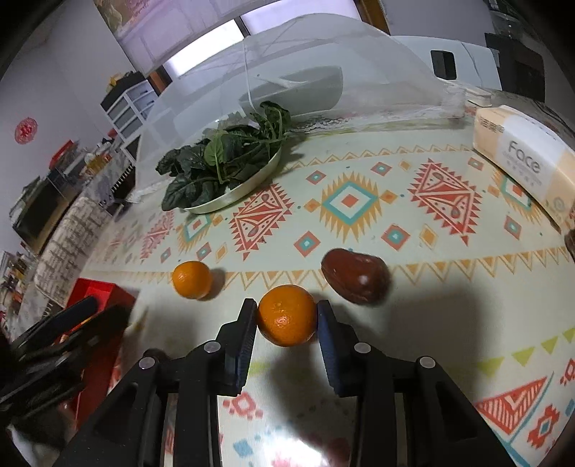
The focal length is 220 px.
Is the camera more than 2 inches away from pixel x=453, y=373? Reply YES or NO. YES.
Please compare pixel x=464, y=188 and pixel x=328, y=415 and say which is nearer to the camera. Pixel x=328, y=415.
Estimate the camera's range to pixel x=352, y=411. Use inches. ~3.7 inches.
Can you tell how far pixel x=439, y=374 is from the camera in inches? ~2.2 inches.
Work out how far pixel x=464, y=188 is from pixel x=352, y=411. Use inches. ~7.9 inches.
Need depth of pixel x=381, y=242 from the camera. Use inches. ~6.0 inches.
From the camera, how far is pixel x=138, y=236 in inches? ~12.9 inches.
